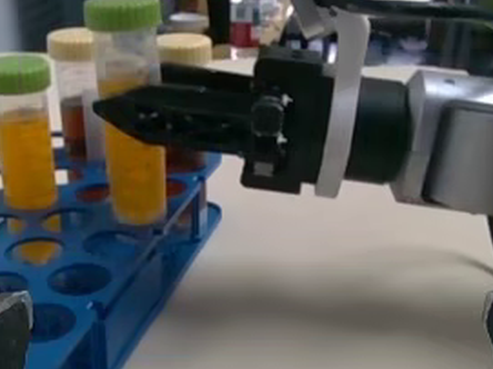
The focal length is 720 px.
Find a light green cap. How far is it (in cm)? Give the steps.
Pixel: (130, 11)
Edges: (84, 16), (160, 9)
Span in pixels = √((160 - 84)² + (16 - 9)²) = 76 px
True span ≈ 3.4 cm
Depth = focal length × true span / span in pixels = 720 × 3.4 / 76 = 32.2 cm
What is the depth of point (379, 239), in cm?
43.1
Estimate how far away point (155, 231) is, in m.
0.352
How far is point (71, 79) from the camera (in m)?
0.412
